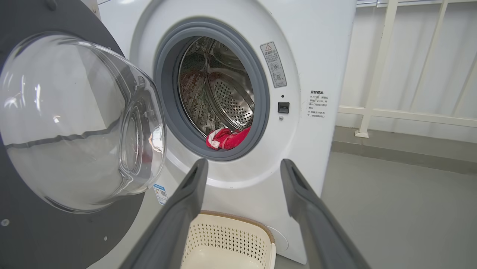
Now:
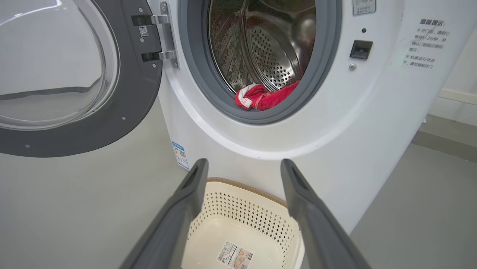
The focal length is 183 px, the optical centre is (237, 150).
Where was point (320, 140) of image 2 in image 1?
[272, 168]
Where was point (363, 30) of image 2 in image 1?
[282, 96]
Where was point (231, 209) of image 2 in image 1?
[213, 237]
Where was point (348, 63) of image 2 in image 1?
[278, 116]
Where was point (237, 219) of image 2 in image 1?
[220, 246]
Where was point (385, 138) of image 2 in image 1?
[311, 163]
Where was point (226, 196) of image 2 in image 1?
[208, 226]
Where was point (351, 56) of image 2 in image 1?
[279, 111]
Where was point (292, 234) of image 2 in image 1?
[267, 249]
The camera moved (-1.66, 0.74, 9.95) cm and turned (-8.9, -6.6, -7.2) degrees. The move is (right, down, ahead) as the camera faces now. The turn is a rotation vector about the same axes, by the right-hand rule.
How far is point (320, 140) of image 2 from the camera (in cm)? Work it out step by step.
In image 1: (272, 168)
Lens distortion: small
Without the rotation = (272, 168) rotated by (8.9, 6.6, 7.2) degrees = (293, 145)
Shift in x = 293 - 320 = -27 px
Pixels from centre = 293 - 237 = 56 px
Depth = (focal length * move right - pixels from centre * move ahead) / shift = (183 * (-1.66) - 56 * 9.95) / (-27) = (-303.78 - 557.2) / (-27) = -860.98 / (-27) = 31.9 cm
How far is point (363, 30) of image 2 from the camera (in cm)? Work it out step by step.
In image 1: (282, 96)
Lens distortion: too large to triangulate
Depth ≈ 21.9 cm
